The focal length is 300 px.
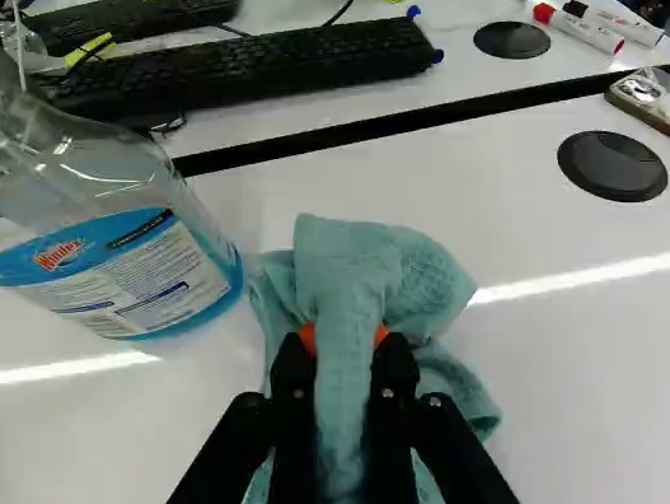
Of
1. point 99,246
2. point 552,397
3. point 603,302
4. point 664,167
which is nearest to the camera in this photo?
point 99,246

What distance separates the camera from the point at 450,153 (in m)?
0.301

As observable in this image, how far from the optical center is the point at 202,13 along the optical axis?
48.0 cm

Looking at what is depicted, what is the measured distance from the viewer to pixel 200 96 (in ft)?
1.170

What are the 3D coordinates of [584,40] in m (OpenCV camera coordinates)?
(0.302, -0.256, 0.370)

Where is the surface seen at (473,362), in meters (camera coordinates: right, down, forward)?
(0.092, 0.073, 0.195)

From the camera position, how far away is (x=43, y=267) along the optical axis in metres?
0.141

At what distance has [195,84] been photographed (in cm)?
35.1

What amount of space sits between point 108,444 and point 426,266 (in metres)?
0.227

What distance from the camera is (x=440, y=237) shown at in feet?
0.821

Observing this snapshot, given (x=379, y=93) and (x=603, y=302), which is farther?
(x=379, y=93)

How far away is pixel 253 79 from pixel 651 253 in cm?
40.5

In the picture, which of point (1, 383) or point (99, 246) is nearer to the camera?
point (99, 246)

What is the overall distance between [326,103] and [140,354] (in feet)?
1.012

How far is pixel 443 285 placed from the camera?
16.3cm

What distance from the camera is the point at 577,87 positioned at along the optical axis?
0.338 metres

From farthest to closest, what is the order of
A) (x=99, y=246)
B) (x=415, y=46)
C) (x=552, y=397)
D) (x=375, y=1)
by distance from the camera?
(x=375, y=1) > (x=415, y=46) > (x=552, y=397) > (x=99, y=246)

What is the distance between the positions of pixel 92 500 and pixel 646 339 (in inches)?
14.38

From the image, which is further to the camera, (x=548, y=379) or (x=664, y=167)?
(x=664, y=167)

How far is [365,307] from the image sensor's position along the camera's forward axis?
129mm

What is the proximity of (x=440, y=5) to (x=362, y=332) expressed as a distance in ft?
1.738

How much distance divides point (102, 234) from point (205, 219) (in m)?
0.059

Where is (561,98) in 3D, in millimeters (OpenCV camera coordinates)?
(252, -170, 341)
